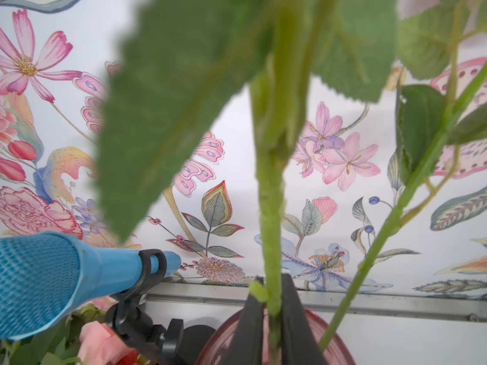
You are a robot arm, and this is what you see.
Check whether the pink vase near <336, 354> sits less than 30 mm away from the jaw tips. Yes or no?
no
Report the distance the blue bloom near <328, 261> lies ahead of the fingertips along the gripper's heading. (Unit: millimeters) No need to be exact. Just the number.
166
Determine the left-right offset of the blue bloom near <328, 261> from the fingertips. (Unit: millimeters) No need to be exact. Just the number. Count right as positive.
89
